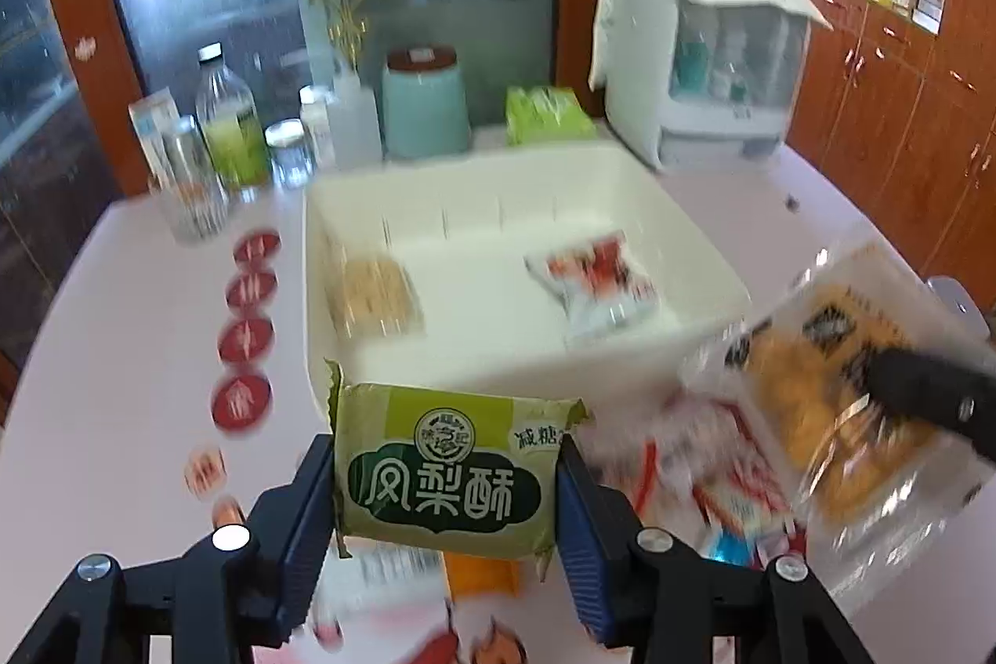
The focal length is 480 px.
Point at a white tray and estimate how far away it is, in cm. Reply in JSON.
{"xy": [462, 224], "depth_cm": 48.7}
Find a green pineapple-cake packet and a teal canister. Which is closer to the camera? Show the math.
Green pineapple-cake packet: at (449, 472), depth ≈ 10.7 cm
Teal canister: at (423, 86), depth ≈ 51.8 cm
Comparison: 10.7 < 51.8
Answer: green pineapple-cake packet
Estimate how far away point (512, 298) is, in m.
0.43
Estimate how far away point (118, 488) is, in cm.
32.4
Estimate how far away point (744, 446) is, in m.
0.29
